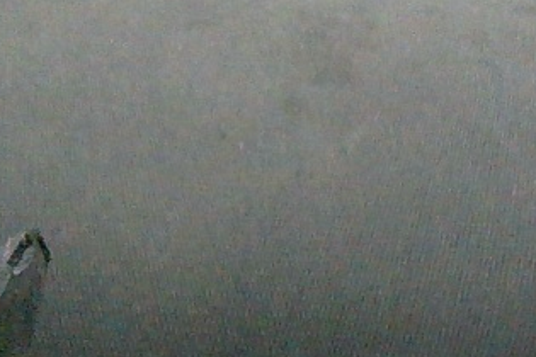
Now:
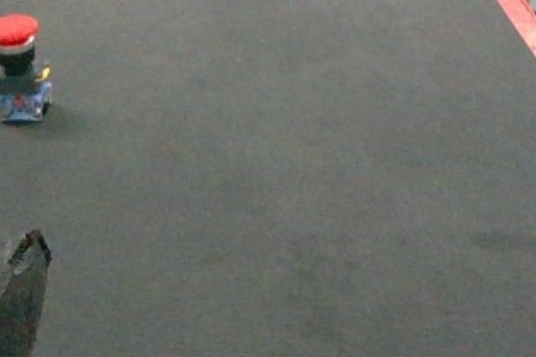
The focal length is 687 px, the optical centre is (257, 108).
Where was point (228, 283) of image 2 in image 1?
[219, 40]
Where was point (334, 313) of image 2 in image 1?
[351, 62]
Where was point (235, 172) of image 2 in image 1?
out of view
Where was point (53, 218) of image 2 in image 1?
out of view
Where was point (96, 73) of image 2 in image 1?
out of view
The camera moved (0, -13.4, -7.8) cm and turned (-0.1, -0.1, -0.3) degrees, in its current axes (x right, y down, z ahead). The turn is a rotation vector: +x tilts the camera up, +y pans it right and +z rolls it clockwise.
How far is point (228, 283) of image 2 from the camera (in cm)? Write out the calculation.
Same point in image 1: (219, 40)
Lens distortion: small
With the camera's turn undone = (219, 40) rotated by (0.1, 0.1, 0.3) degrees = (221, 39)
Disparity in y = 39 - 283 = -244 px
Pixels from centre = 39 - 108 = -69 px
Depth = (focal length * move down - pixels from centre * move ahead) / disparity = (687 * (-13.4) - (-69) * (-7.8)) / (-244) = (-9205.8 - 538.2) / (-244) = -9744 / (-244) = 39.9 cm
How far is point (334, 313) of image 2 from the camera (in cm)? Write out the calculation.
Same point in image 1: (351, 62)
Lens distortion: small
With the camera's turn undone = (351, 62) rotated by (0.1, 0.1, 0.3) degrees = (352, 61)
Disparity in y = 61 - 313 = -252 px
Pixels from centre = 61 - 108 = -47 px
Depth = (focal length * move down - pixels from centre * move ahead) / disparity = (687 * (-13.4) - (-47) * (-7.8)) / (-252) = (-9205.8 - 366.6) / (-252) = -9572.4 / (-252) = 38.0 cm
